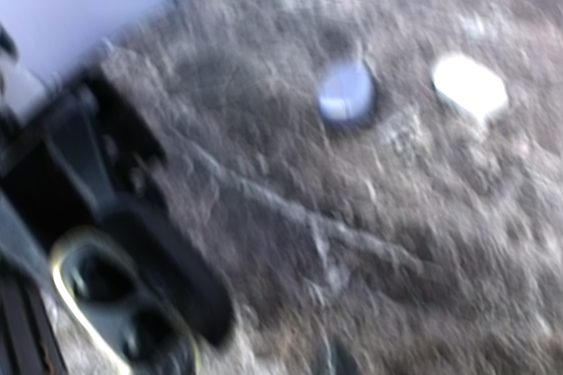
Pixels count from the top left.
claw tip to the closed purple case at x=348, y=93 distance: 31 cm
